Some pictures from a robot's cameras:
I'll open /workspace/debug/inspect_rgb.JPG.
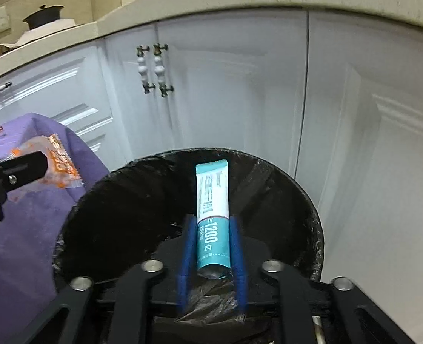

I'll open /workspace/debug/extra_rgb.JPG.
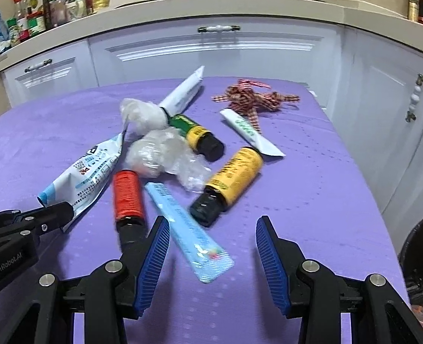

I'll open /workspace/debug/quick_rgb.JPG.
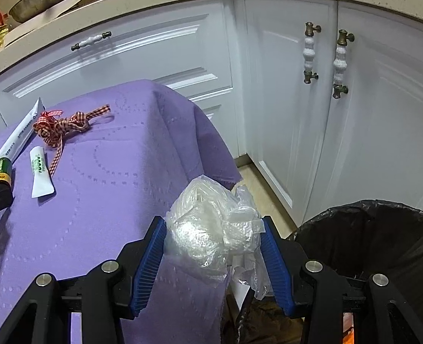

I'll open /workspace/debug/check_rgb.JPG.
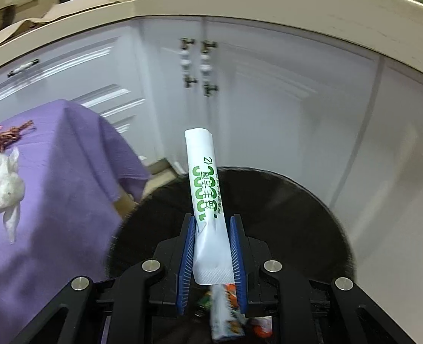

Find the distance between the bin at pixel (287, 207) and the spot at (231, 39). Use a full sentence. The estimated distance from the spot at (231, 39) to the bin at pixel (287, 207) is 287 mm.
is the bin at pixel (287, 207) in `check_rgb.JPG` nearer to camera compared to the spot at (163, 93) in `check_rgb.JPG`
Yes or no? yes
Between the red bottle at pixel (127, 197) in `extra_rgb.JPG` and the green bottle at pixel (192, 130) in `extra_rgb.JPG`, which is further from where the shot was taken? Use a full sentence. Of the green bottle at pixel (192, 130) in `extra_rgb.JPG` and the red bottle at pixel (127, 197) in `extra_rgb.JPG`, the one farther from the camera is the green bottle.
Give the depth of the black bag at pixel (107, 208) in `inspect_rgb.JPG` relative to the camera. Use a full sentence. The depth of the black bag at pixel (107, 208) in `inspect_rgb.JPG` is 285 mm.
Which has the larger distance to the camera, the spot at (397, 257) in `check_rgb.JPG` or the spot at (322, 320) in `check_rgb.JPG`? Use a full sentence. Given the spot at (397, 257) in `check_rgb.JPG` and the spot at (322, 320) in `check_rgb.JPG`, the farther one from the lens is the spot at (397, 257) in `check_rgb.JPG`.
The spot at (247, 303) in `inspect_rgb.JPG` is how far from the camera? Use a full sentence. The estimated depth of the spot at (247, 303) in `inspect_rgb.JPG` from the camera is 65 mm.
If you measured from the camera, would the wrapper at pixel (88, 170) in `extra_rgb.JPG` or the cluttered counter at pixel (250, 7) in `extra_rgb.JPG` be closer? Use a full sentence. Of the wrapper at pixel (88, 170) in `extra_rgb.JPG` and the cluttered counter at pixel (250, 7) in `extra_rgb.JPG`, nearest the camera position is the wrapper.
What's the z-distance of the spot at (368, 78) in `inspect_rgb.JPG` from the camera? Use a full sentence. The camera sees the spot at (368, 78) in `inspect_rgb.JPG` at a depth of 183 mm.
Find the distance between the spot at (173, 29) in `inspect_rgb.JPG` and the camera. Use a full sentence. The distance between the camera and the spot at (173, 29) in `inspect_rgb.JPG` comes out to 377 mm.
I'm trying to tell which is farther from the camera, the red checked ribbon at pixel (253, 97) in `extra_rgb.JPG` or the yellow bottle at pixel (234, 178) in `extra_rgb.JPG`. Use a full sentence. Between the red checked ribbon at pixel (253, 97) in `extra_rgb.JPG` and the yellow bottle at pixel (234, 178) in `extra_rgb.JPG`, the one lying at greater depth is the red checked ribbon.
